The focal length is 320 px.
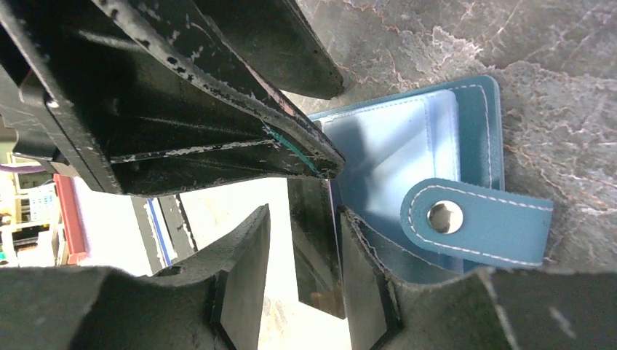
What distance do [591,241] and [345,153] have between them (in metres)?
0.087

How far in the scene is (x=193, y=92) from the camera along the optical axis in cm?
8.6

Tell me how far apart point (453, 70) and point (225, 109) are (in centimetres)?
8.3

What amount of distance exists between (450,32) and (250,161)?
0.087 meters

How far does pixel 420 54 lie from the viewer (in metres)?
0.122

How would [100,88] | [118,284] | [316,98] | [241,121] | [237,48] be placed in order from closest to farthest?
[118,284] < [100,88] < [241,121] < [237,48] < [316,98]

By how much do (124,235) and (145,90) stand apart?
407 millimetres

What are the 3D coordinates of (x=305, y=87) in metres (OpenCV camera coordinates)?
(0.000, -0.041, 0.145)

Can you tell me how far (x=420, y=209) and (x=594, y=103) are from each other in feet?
0.188

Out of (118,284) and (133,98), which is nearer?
(118,284)

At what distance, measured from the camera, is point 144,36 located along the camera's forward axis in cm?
5.4

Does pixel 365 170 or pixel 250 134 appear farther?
pixel 365 170

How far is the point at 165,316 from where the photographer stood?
1.80 inches

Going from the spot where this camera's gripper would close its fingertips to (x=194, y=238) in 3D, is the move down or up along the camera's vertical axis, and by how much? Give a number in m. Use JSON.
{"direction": "down", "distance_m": 0.038}

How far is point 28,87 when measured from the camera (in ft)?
0.207

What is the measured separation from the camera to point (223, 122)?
0.318 feet

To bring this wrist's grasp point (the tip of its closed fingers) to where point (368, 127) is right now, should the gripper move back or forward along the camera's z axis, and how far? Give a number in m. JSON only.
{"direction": "back", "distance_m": 0.020}

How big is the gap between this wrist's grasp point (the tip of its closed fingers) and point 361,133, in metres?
0.046

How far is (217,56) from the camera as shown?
7.0cm

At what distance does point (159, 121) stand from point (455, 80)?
0.102m

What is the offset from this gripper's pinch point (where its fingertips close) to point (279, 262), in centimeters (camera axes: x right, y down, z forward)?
(-1.5, 3.7, 4.8)

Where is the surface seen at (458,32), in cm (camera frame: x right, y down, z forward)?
(5.4, -5.1, 11.2)

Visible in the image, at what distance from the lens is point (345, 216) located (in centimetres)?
12.4

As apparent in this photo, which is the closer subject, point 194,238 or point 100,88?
point 100,88

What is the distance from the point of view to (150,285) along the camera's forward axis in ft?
0.134

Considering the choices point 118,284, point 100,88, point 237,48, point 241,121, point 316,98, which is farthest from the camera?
point 316,98

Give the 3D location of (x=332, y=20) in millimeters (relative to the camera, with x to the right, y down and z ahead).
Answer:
(12, -75, 151)
